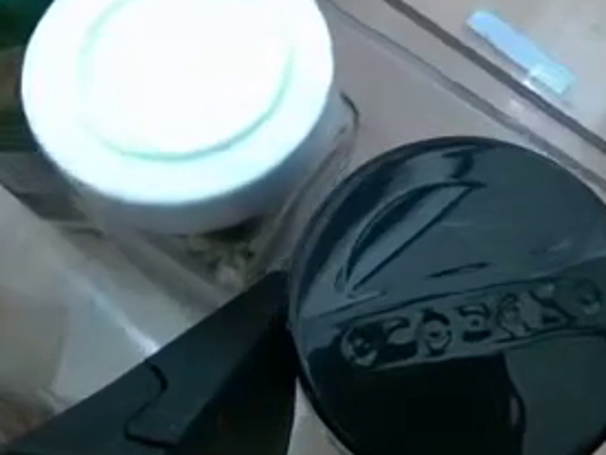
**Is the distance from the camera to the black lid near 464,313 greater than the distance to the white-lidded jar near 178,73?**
no

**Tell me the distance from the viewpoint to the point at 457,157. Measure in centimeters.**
8.8 centimeters

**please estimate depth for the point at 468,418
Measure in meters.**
0.079 meters

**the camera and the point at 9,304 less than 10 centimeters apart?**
no

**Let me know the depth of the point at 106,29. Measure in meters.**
0.107 meters

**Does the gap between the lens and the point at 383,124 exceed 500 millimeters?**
no

